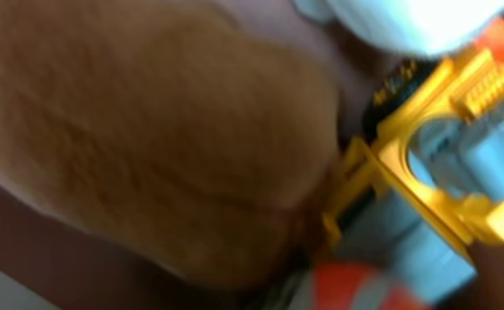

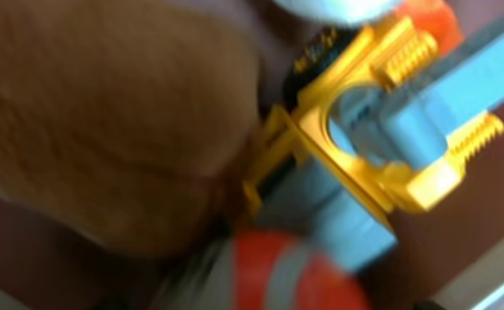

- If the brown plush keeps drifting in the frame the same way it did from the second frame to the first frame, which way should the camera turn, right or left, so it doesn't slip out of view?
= right
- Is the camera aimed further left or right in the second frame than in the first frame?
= right
